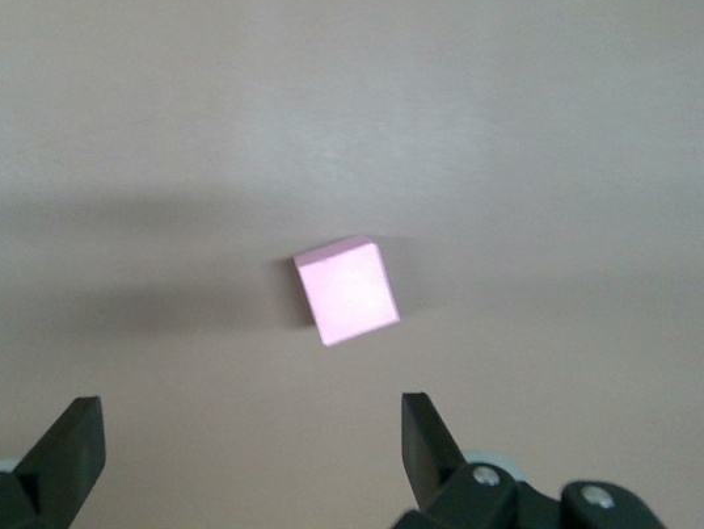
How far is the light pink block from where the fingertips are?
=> approx. 8.9 inches
